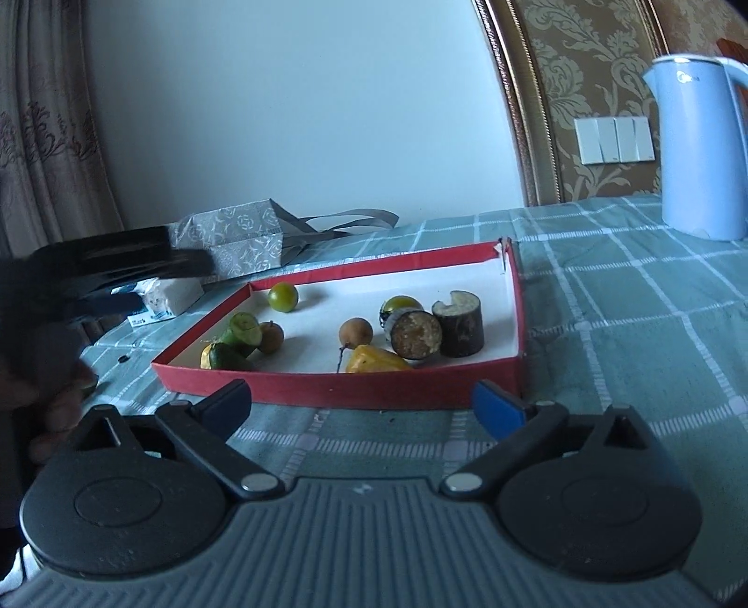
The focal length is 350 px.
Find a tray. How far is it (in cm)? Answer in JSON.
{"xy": [299, 374], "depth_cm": 21.3}
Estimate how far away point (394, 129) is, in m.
0.702
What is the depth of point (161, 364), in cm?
27.7
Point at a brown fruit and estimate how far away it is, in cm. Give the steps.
Position in the image: (274, 336)
Edge pixels: (270, 354), (272, 321)
Size in the image = sqrt((272 - 270)**2 + (354 - 321)**2) = 33 px
Actual size ~ 3.0 cm
Distance = focal length * actual size / size in the image = 350 * 3.0 / 33 = 31.8 cm
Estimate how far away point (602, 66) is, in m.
0.433
